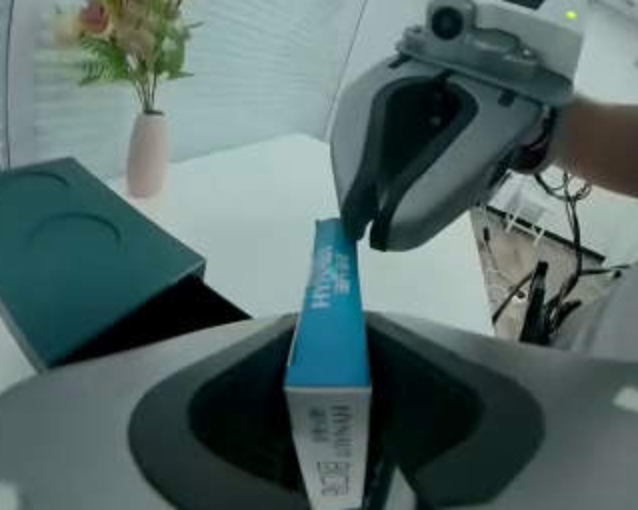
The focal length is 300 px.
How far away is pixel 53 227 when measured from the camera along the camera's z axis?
0.729ft

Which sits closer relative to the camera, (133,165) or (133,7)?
(133,7)

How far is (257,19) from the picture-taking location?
501 mm

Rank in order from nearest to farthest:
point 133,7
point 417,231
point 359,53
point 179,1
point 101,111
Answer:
point 417,231 → point 133,7 → point 179,1 → point 101,111 → point 359,53

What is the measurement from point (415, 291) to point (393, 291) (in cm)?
3.9

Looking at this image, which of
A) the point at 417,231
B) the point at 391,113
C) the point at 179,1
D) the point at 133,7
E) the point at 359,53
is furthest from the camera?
the point at 359,53

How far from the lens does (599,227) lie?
296.2 centimetres

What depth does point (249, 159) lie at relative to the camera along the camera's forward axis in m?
0.649

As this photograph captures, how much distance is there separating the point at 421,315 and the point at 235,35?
60.2 centimetres

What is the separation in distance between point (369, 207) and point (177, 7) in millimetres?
319

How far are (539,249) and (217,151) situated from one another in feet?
11.985

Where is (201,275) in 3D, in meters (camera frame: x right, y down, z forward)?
(-0.106, 0.021, 0.272)

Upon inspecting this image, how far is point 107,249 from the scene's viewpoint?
0.233m

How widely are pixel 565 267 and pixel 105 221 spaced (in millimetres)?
3894

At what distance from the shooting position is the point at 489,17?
11.3 cm

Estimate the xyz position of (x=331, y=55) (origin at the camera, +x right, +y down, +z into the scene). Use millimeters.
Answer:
(38, -683, 882)

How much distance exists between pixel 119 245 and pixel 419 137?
255 millimetres

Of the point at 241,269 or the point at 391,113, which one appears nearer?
the point at 391,113

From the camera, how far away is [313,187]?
64.1cm

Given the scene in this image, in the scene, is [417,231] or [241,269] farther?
[241,269]

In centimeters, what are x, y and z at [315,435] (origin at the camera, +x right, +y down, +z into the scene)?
(-0.2, 5.7, 9.5)

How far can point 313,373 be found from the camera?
0.087 m

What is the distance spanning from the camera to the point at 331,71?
95.1 centimetres
